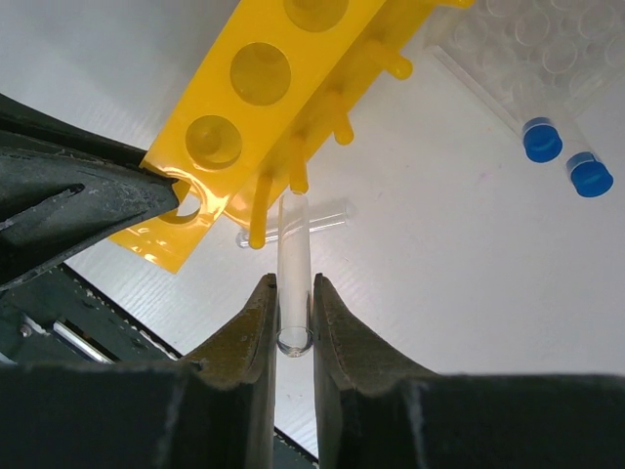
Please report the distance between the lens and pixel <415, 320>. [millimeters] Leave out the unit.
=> 304
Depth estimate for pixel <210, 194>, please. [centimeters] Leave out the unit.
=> 17.7
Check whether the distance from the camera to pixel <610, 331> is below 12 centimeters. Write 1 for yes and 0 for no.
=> 0
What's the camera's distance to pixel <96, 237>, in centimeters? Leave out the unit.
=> 17.0
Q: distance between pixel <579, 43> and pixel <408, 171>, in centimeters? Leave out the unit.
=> 10.9
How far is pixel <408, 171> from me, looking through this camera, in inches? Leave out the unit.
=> 10.3
